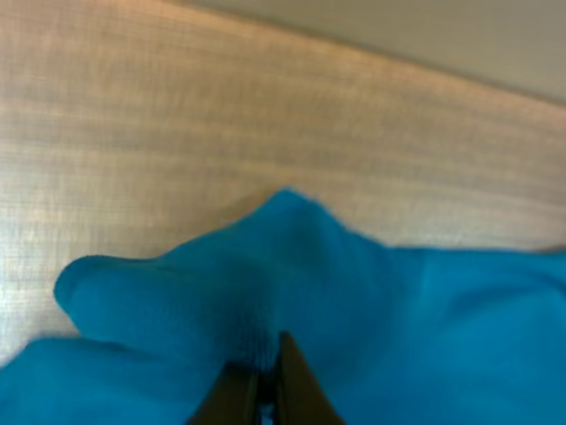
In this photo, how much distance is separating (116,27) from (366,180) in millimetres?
185

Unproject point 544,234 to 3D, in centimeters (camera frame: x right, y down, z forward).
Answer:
(21.6, 1.8, 32.0)

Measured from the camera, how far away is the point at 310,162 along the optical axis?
25.4cm

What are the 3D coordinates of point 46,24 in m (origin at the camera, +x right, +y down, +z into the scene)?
(-0.134, -0.106, 0.210)

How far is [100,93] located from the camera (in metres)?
0.21

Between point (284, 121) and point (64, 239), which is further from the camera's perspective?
point (284, 121)

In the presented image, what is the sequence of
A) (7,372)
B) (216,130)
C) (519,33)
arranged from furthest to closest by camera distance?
(519,33), (216,130), (7,372)

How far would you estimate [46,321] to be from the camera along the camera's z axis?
0.18 m

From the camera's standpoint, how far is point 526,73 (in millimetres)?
312

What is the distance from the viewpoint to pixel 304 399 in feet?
0.20

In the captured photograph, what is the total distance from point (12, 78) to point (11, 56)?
1.3 centimetres

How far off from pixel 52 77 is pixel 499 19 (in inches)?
10.84

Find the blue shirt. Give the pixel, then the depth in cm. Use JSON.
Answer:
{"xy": [364, 294], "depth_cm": 23.9}

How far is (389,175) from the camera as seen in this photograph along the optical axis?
0.28 metres

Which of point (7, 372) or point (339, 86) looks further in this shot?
point (339, 86)

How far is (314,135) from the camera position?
0.26 m

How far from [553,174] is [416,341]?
210mm

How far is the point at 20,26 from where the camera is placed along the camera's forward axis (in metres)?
0.20
